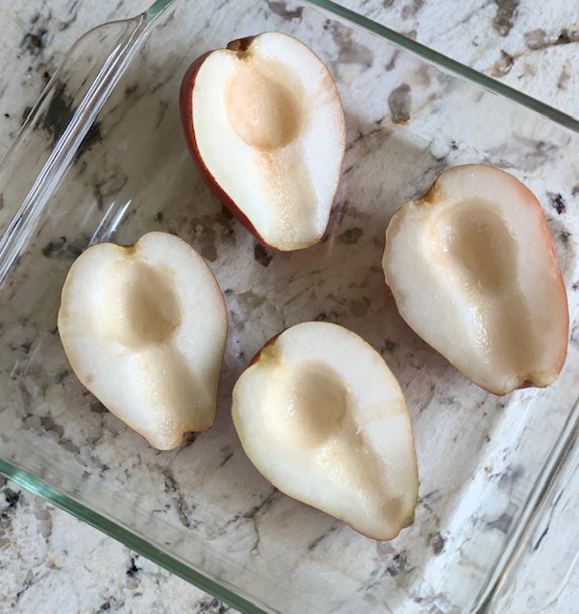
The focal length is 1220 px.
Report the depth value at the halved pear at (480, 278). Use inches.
About 18.1 in from the camera.
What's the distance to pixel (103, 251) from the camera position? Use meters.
Pixel (103, 251) sits about 0.455 m away.
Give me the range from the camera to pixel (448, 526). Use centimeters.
About 46.7 cm.
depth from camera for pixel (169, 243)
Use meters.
0.454 m, roughly.
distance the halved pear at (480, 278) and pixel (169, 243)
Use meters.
That's roughly 0.118 m.
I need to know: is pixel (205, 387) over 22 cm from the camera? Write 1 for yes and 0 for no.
1
